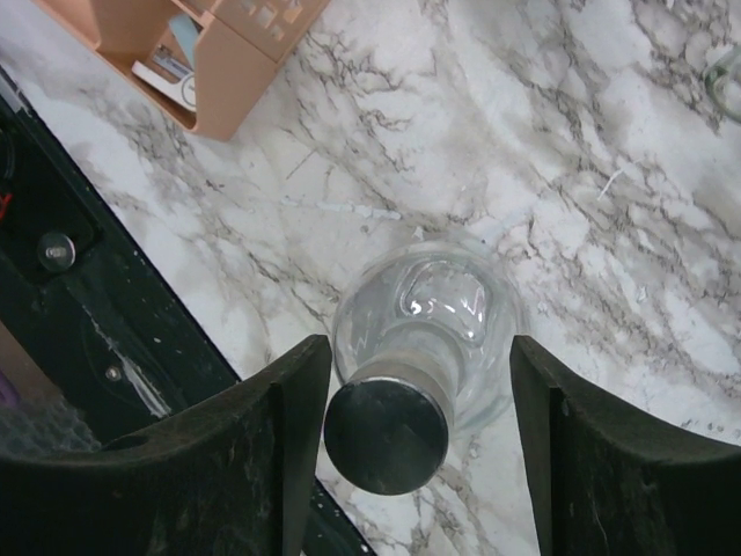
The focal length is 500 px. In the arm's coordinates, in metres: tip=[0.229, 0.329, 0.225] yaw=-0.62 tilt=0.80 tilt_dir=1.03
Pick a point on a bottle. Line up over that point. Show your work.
Bottle: at (428, 385)
Going straight down, the gripper lands at: (422, 344)
Error right in the image: about 0.003 m
Error up in the image: about -0.008 m
Image right, in the arm's axes = (cos(yaw), sin(yaw)) = (cos(-0.62), sin(-0.62)) = (0.814, -0.581)
Image up, in the arm's axes = (-sin(yaw), cos(yaw)) = (0.581, 0.814)
Move = error right * image right + error up * image up = 0.003 * (0.814, -0.581) + (-0.008) * (0.581, 0.814) = (-0.002, -0.008) m
New position = tip + move = (0.229, 0.329) + (-0.002, -0.008) = (0.227, 0.321) m
Distance to move = sqrt((-0.002)^2 + (-0.008)^2) = 0.008 m
Lined up before moving (within 0.02 m)? 0.008 < 0.02, so yes
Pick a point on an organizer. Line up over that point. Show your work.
Organizer: at (251, 34)
Going straight down, the gripper lands at: (422, 344)
Error right in the image: about -0.120 m
Error up in the image: about 0.154 m
Image right, in the arm's axes = (cos(yaw), sin(yaw)) = (cos(-0.62), sin(-0.62)) = (0.814, -0.581)
Image up, in the arm's axes = (-sin(yaw), cos(yaw)) = (0.581, 0.814)
Move = error right * image right + error up * image up = -0.120 * (0.814, -0.581) + 0.154 * (0.581, 0.814) = (-0.008, 0.195) m
New position = tip + move = (0.229, 0.329) + (-0.008, 0.195) = (0.221, 0.524) m
Distance to move = sqrt((-0.008)^2 + 0.195^2) = 0.195 m
Lined up before moving (within 0.02 m)? 0.195 >= 0.02, so no
